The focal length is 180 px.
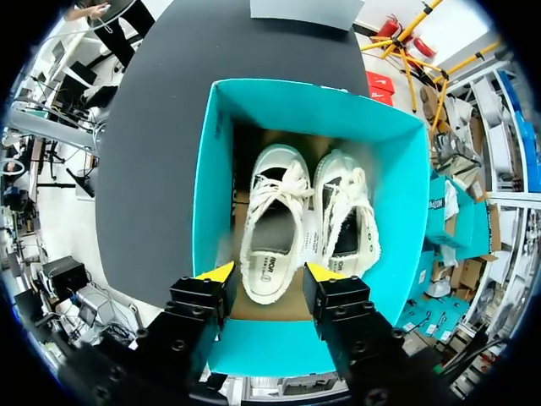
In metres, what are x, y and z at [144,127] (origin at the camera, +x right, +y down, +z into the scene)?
(-0.283, -0.165, 0.300)

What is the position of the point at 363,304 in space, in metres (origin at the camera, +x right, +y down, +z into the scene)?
(0.045, 0.051, 0.068)

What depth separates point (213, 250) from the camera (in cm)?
21.0

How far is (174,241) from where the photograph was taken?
0.312 meters

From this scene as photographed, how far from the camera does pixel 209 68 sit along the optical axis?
0.302 meters

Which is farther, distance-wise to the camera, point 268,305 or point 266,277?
point 268,305

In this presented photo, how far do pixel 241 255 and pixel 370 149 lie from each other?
0.988 ft

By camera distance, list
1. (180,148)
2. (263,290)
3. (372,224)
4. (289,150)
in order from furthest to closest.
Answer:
(180,148), (263,290), (289,150), (372,224)

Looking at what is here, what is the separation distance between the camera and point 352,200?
23.2cm

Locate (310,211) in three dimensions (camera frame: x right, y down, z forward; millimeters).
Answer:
(70, 20, 317)

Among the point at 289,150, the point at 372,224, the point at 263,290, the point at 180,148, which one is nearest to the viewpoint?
the point at 372,224

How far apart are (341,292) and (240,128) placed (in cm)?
29.9

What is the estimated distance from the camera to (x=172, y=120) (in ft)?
0.995

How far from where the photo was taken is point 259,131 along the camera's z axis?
306 millimetres

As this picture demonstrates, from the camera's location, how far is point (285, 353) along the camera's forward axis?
22.3cm

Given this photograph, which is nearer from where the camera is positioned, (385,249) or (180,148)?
(385,249)

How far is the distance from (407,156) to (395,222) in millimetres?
102

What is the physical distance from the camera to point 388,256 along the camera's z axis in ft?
0.746

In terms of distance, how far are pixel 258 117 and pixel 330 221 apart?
0.614 feet

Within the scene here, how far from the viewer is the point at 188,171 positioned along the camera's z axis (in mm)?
309

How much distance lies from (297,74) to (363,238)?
348 mm

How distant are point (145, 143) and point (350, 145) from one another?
0.425m

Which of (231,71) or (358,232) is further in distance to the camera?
(231,71)
